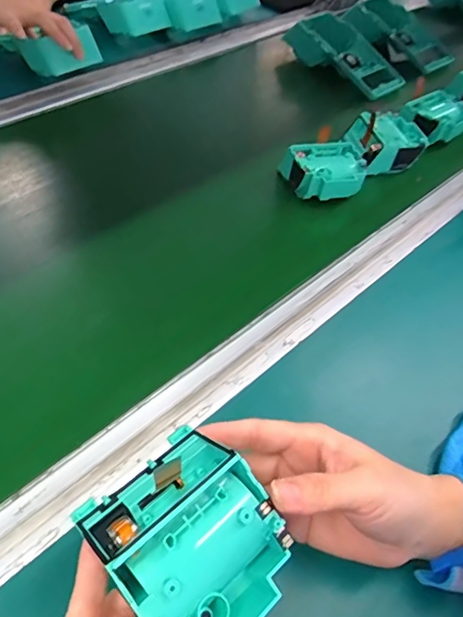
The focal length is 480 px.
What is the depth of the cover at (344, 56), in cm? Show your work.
Opposite edges: (302, 19), (381, 98)
Actual size: about 17.1 cm
Apparent size = sqrt((381 - 302)^2 + (98 - 19)^2) = 112 px
Depth = focal length * actual size / apparent size = 480 * 17.1 / 112 = 73.3 cm
